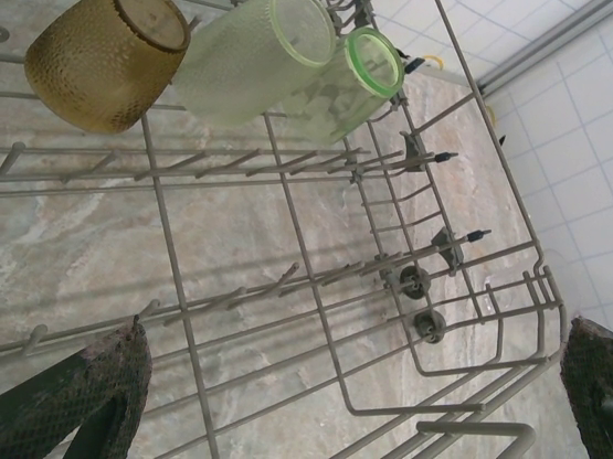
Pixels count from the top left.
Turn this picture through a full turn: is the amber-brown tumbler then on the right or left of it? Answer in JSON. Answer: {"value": "left"}
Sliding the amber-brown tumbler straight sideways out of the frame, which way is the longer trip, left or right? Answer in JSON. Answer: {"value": "right"}
